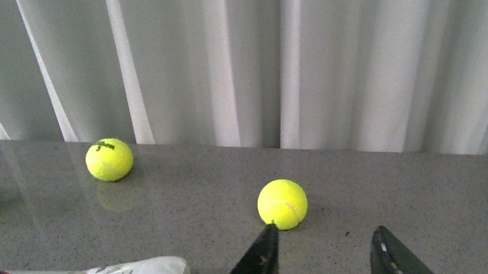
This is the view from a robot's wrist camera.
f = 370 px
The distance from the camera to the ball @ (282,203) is 47.9cm.
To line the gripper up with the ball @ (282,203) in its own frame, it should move 1.6cm left and 22.8cm down.
